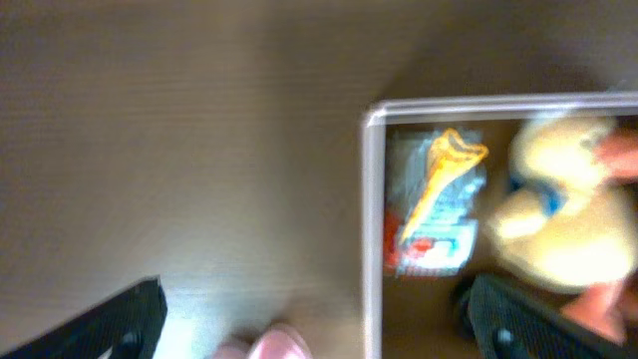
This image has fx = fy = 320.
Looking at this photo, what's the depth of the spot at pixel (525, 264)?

approx. 8.4 inches

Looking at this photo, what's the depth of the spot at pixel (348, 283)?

approx. 11.0 inches

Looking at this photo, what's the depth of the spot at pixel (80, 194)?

approx. 11.5 inches

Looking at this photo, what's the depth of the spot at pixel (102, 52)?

approx. 10.4 inches

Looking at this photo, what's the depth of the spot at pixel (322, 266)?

approx. 11.0 inches

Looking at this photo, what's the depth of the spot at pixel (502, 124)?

approx. 9.4 inches

